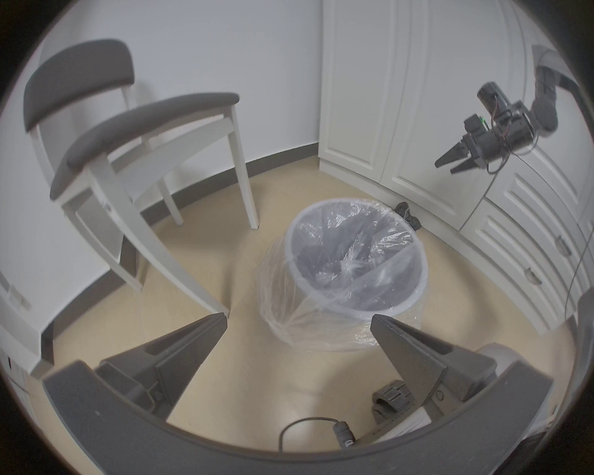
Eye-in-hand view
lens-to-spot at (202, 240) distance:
563 millimeters
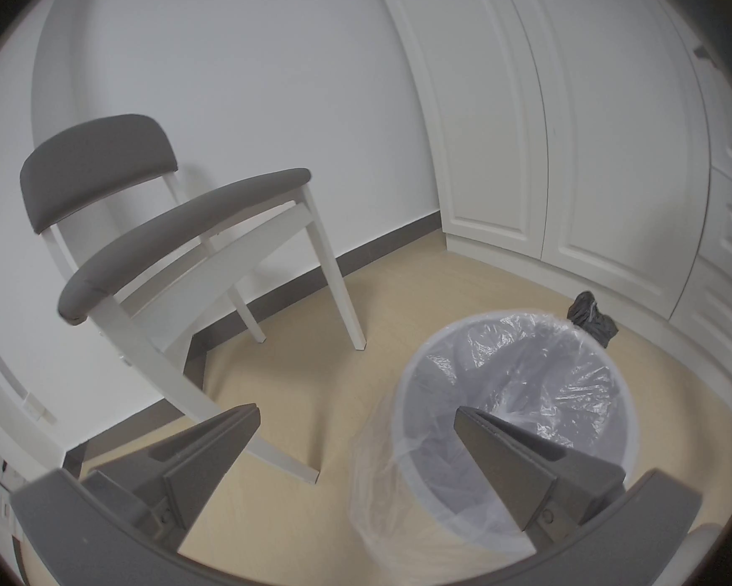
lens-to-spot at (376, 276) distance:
865 millimeters
